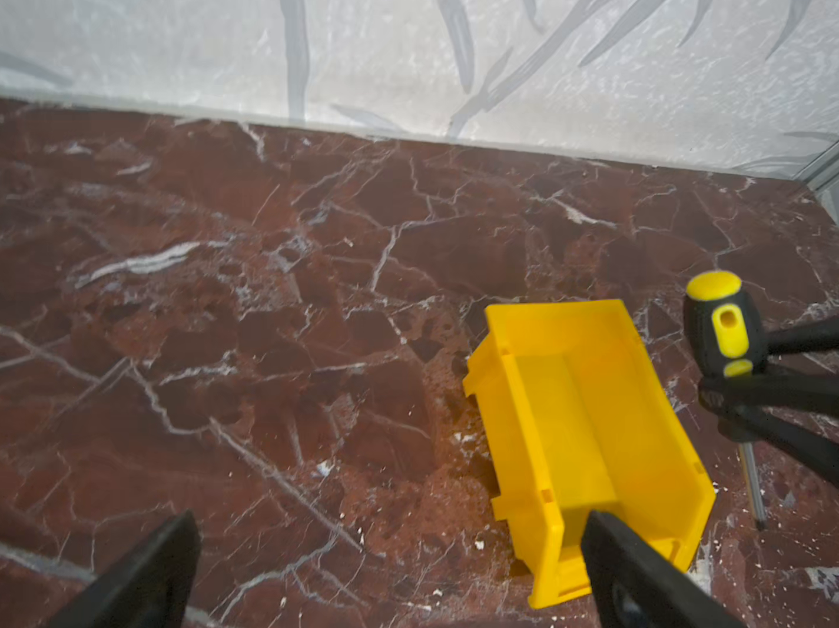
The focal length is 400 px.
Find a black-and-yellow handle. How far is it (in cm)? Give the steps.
Position in the image: (724, 331)
Opposite edges: (709, 271), (735, 375)
Span in the image = √((735 - 709)² + (375 - 271)²) = 107 px
Physical span ≈ 4.4 cm
Distance from the camera = focal length · physical span / span in the image = 400 · 4.4 / 107 = 16.4 cm
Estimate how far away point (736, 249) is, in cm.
50.0
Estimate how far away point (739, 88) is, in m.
0.516
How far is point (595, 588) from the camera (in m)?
0.090
